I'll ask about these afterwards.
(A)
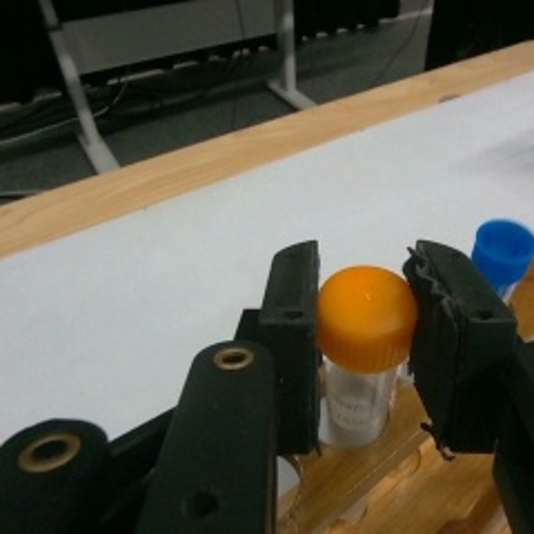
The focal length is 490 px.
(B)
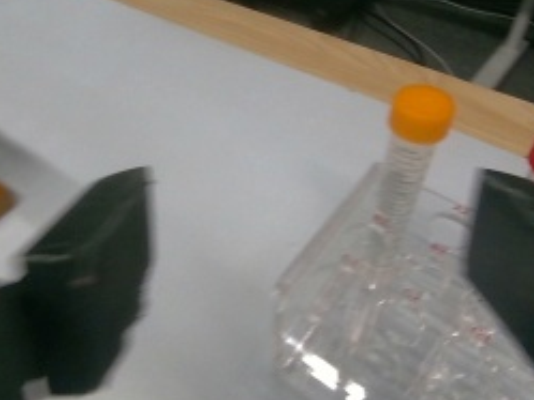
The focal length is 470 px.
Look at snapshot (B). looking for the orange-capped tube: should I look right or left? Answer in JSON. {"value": "right"}
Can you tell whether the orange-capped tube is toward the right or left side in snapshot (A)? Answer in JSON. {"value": "right"}
